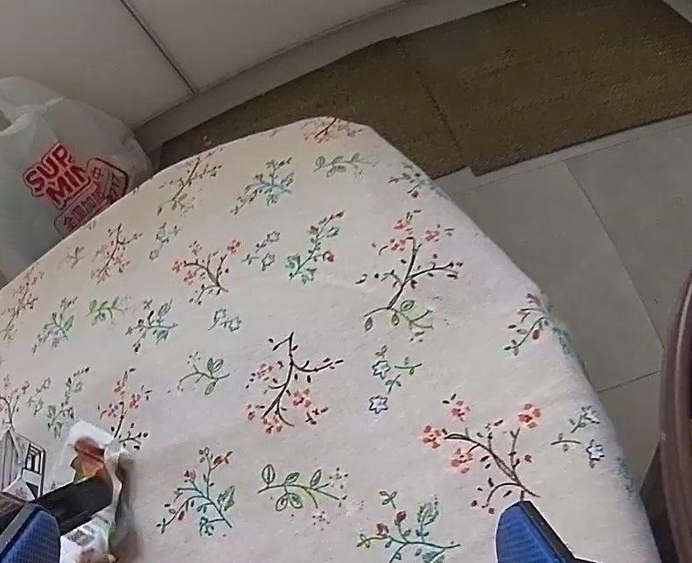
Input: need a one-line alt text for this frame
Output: Wrist-camera view of a gripper over a flower-print cloth, with a plastic bag and floor mats in the background.
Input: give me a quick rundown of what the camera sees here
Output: A pale surface covered in fabric with printed sprigs of flowers and leaves fills most of the view, with some packaging at the lower left. A white plastic bag with red print sits beyond it on the left, and there are grey floor tiles and brownish-green mats behind. Two blue gripper tips show at the bottom edge.
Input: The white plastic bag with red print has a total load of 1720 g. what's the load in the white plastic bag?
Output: The white plastic bag has a load of 1720 g.
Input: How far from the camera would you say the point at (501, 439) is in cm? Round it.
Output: 22 centimeters
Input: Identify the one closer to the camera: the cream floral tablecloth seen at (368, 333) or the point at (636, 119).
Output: the cream floral tablecloth seen at (368, 333)
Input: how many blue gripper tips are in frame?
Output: Two
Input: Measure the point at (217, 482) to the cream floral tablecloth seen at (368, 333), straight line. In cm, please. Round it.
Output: 11 centimeters
